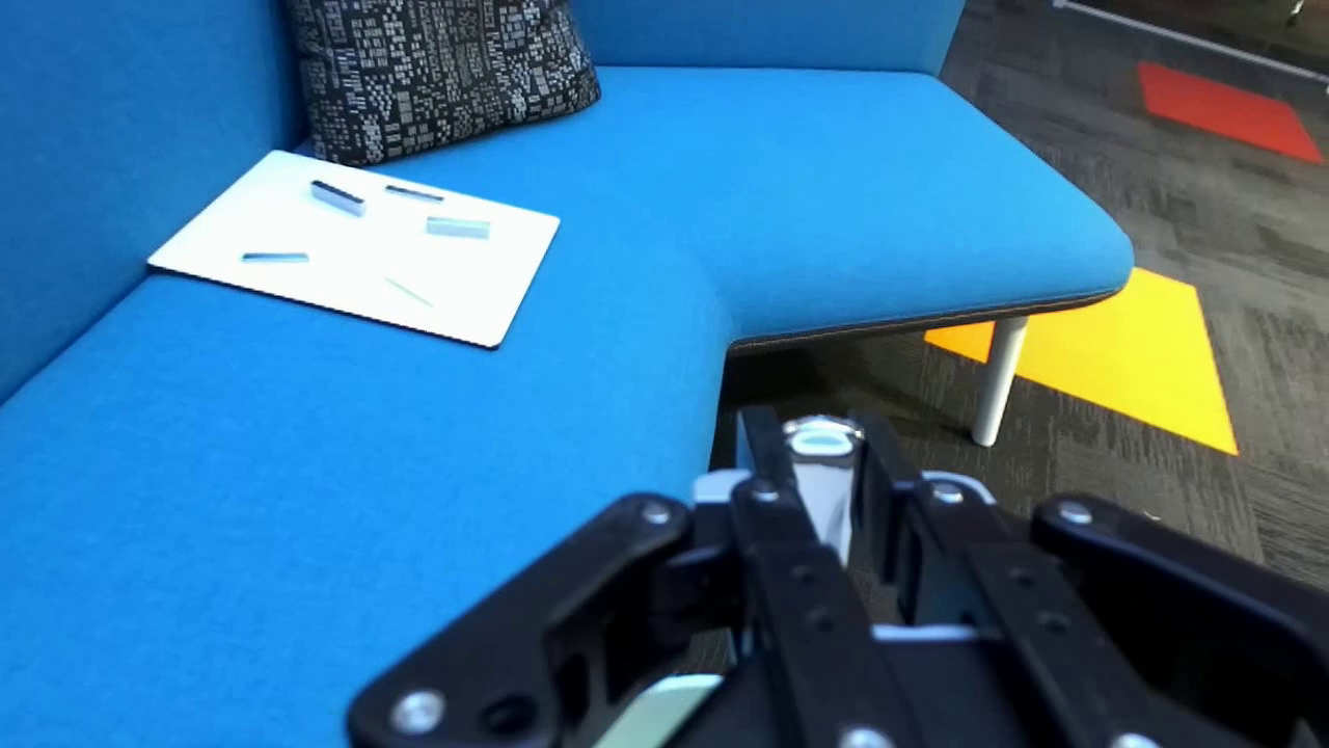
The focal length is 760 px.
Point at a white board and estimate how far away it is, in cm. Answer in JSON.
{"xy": [362, 279], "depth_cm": 64.0}
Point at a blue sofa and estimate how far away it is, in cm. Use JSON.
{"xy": [582, 417], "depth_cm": 59.9}
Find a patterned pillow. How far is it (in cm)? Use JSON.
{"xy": [445, 72], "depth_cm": 77.8}
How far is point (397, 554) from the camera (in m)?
0.499
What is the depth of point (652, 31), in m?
1.023
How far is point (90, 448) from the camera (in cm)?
50.1
